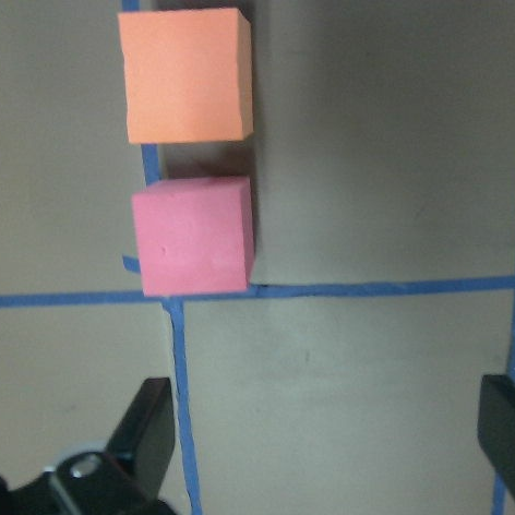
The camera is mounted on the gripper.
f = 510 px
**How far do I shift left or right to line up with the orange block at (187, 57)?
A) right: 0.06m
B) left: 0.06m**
B

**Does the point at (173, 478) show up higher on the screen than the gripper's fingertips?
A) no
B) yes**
A

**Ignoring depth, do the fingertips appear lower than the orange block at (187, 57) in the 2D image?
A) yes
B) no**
A

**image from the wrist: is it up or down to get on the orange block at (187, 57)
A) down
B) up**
B

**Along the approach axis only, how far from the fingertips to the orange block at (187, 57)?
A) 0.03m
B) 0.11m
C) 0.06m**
B

